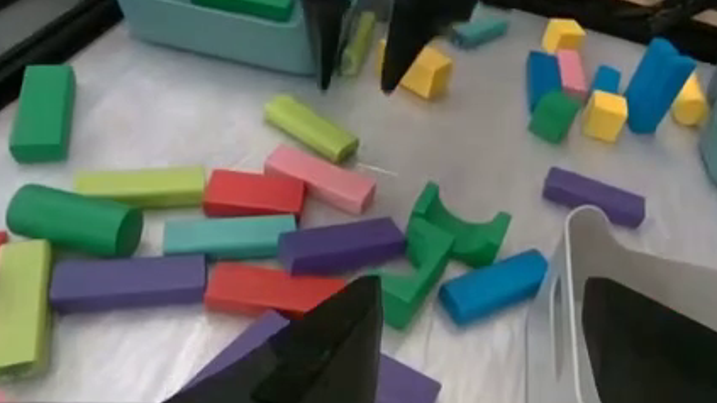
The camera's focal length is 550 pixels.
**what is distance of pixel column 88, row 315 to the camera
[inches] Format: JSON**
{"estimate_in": 12.1}

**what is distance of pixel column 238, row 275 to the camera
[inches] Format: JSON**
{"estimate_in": 12.5}

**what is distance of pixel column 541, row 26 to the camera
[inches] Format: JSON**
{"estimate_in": 24.1}

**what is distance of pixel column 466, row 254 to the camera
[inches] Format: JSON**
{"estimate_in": 13.8}

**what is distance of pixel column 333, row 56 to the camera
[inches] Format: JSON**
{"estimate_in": 14.2}

